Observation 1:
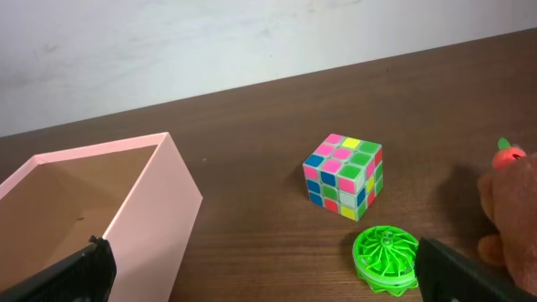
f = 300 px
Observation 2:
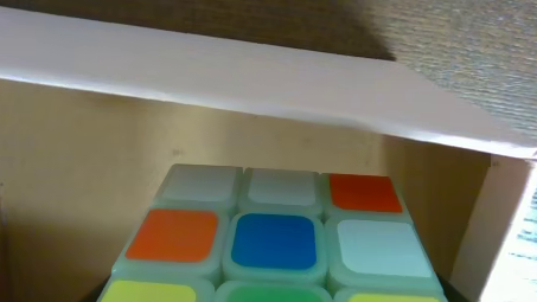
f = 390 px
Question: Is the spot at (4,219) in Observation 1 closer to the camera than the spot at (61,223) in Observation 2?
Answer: No.

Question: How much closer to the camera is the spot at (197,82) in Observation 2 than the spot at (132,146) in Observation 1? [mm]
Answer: 248 mm.

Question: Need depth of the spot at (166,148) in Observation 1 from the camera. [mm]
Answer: Approximately 298 mm.

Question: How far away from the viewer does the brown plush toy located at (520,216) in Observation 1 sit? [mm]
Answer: Approximately 203 mm.

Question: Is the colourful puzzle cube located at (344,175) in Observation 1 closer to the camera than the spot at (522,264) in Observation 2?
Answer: No.

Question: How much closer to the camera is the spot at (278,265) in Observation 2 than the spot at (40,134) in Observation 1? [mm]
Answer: 627 mm.

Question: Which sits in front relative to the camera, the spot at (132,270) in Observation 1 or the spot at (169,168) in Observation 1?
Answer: The spot at (132,270) in Observation 1.

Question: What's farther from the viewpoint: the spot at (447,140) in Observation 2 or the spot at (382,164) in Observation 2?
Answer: The spot at (382,164) in Observation 2.

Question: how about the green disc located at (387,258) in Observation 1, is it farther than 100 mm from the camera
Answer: Yes.

